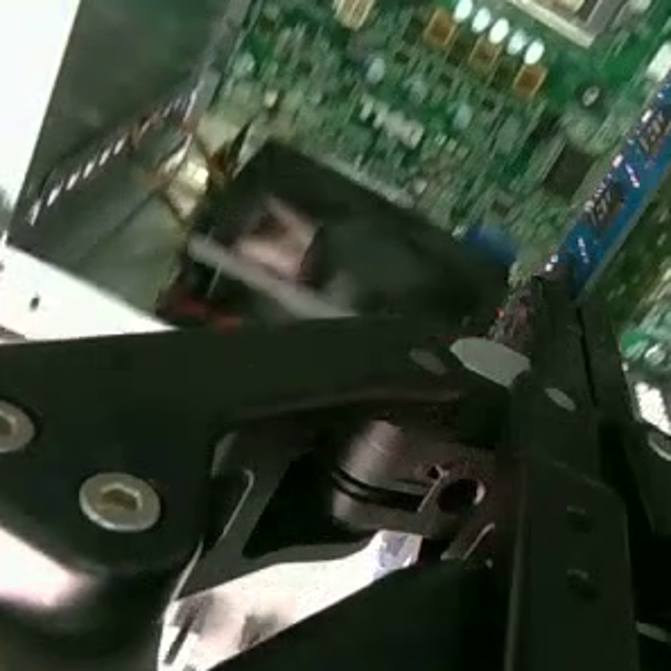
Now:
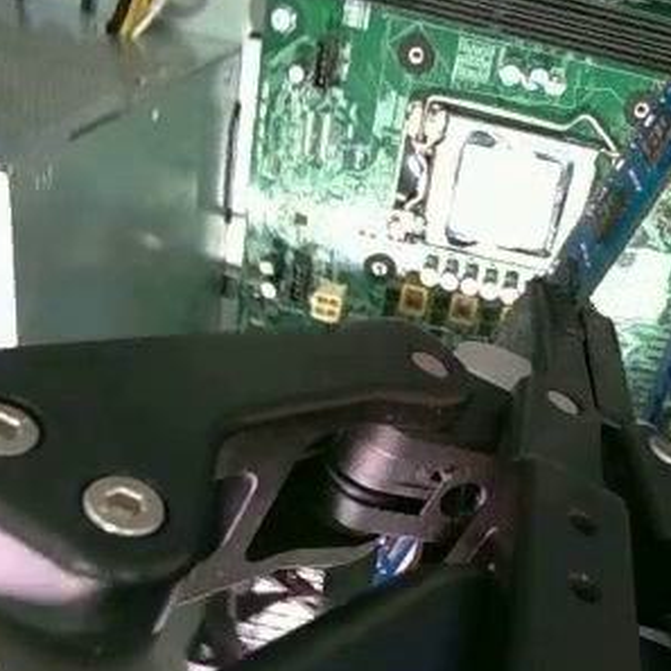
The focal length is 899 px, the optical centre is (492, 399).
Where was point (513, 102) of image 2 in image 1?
out of view
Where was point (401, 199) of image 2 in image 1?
out of view
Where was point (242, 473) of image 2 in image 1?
on the gripper
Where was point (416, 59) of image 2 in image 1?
out of view
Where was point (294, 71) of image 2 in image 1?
out of view
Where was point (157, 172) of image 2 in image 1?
out of view
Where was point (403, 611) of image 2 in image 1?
on the gripper
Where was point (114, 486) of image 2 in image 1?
on the gripper
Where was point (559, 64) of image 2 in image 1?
out of view
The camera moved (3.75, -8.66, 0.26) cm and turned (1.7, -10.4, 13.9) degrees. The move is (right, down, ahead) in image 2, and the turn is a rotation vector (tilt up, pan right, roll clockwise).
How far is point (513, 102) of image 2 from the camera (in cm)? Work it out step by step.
Same point in image 1: out of view, so can't triangulate
Depth by eye ≈ 29.3 cm
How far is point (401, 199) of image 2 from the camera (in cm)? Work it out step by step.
Same point in image 1: out of view, so can't triangulate
Depth by eye ≈ 30.8 cm
